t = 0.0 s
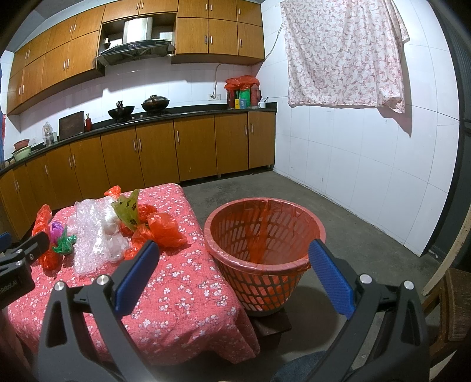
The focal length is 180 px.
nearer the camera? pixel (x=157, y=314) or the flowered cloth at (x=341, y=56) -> pixel (x=157, y=314)
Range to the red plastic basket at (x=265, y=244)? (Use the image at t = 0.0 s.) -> 0.544 m
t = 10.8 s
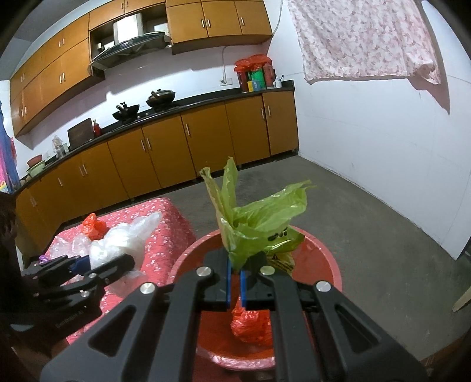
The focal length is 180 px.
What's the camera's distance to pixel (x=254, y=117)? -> 1.653 m
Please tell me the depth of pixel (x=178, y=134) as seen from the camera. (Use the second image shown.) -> 1.540 m
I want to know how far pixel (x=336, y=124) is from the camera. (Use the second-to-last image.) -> 1.233 m
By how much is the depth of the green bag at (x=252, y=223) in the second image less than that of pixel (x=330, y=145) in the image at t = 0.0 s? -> 1.250 m
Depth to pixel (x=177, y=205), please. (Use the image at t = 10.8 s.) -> 1.512 m
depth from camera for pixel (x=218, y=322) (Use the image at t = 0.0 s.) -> 0.211 m
